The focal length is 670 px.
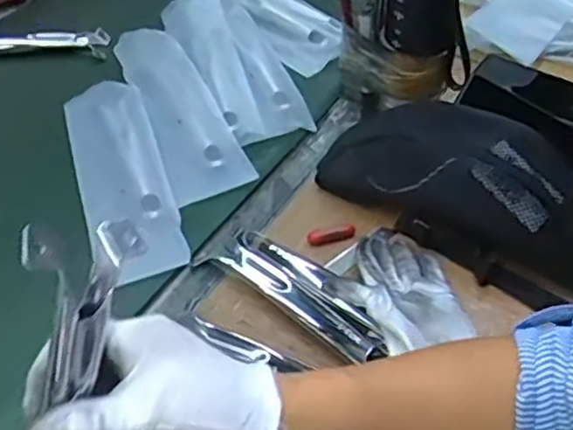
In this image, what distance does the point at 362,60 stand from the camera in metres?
0.744

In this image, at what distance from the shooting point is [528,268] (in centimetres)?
65.0

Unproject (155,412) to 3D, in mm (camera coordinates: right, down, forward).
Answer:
(-62, 94, 322)

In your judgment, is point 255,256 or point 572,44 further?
point 572,44

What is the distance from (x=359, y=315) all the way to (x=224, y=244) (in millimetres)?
158

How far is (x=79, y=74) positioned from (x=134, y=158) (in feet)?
0.665

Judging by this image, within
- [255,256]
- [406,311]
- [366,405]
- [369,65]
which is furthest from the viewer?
[369,65]

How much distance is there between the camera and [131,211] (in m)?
0.671

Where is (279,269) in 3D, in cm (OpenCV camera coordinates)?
(-0.7, 5.0, 62.1)

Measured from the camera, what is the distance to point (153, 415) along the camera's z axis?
0.321 m

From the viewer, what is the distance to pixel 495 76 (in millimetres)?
812

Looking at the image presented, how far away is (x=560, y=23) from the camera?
0.889 metres

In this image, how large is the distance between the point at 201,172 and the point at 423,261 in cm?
25.0

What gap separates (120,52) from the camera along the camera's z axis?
86.2cm

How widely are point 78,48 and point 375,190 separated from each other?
0.454 meters

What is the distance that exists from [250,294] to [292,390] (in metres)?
0.255

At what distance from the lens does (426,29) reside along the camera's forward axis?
69.1 centimetres

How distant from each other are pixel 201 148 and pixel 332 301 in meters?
0.244

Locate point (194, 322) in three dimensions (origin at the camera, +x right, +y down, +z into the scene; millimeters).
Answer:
(-80, 93, 585)

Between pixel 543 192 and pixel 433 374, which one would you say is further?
pixel 543 192

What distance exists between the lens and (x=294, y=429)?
35.5 cm

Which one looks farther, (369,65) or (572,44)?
(572,44)

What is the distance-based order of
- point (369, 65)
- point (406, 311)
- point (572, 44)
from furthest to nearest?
point (572, 44), point (369, 65), point (406, 311)
